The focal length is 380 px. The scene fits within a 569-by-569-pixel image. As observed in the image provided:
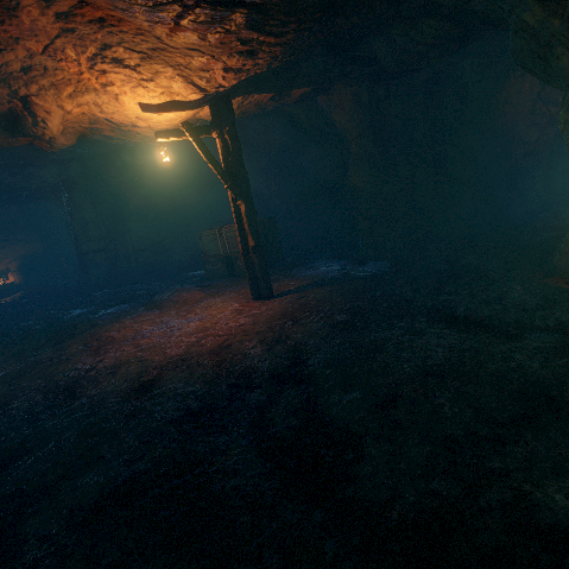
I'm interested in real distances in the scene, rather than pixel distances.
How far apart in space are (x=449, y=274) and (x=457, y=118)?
5.98 metres

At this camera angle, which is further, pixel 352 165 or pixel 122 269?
pixel 122 269

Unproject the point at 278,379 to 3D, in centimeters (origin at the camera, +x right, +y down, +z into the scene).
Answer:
(-7, 133, 535)

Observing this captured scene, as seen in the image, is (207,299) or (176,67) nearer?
(176,67)

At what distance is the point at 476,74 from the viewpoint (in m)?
10.4

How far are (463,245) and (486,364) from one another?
5.86 metres

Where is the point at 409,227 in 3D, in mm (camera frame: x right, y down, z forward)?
(3563, -1625, 10645)

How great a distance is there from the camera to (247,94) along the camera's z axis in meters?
8.90

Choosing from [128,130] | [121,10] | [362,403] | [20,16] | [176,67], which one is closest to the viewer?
[362,403]

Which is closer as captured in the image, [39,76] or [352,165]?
[39,76]

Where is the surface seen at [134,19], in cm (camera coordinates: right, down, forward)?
(-204, -362, 521)

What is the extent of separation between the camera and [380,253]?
10.7 meters

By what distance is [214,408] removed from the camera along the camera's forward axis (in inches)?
195

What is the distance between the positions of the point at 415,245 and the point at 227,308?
5409mm

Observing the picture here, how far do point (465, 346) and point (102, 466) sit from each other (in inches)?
175

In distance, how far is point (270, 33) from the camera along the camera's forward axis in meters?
5.52

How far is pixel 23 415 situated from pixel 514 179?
49.8 feet

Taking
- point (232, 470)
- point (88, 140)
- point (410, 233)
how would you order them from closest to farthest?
1. point (232, 470)
2. point (410, 233)
3. point (88, 140)

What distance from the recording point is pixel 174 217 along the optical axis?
1695 cm

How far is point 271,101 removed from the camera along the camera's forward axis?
31.9 ft

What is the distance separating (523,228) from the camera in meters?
10.6

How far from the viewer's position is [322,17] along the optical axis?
5.41 meters

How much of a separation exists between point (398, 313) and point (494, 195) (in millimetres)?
8343
